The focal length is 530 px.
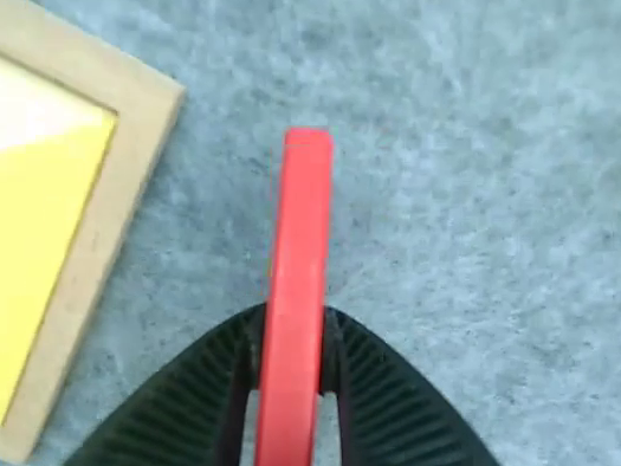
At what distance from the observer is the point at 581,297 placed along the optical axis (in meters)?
0.136

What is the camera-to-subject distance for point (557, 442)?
0.157 meters

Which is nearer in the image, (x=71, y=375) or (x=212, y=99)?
(x=212, y=99)

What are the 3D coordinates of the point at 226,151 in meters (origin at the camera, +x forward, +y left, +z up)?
(0.123, 0.019, 0.019)

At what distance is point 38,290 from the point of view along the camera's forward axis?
0.130 m

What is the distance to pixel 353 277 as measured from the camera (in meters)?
0.135

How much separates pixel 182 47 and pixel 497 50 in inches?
2.60

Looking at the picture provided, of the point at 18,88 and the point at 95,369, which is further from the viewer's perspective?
the point at 95,369

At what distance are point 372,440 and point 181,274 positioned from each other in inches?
2.77

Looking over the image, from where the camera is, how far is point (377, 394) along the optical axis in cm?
9.7

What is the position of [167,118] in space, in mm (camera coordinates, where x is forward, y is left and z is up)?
(112, 30, 24)

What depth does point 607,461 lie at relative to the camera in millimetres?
159

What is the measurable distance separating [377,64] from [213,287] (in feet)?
0.226

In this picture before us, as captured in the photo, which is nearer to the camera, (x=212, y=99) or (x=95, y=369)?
(x=212, y=99)

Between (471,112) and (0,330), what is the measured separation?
0.409ft

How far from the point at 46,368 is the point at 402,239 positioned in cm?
9.8

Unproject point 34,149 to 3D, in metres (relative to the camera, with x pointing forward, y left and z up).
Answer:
(0.115, 0.058, 0.018)

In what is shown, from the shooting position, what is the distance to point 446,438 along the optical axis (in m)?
0.086

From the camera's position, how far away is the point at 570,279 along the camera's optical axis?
5.27 inches

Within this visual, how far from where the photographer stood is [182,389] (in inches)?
3.75
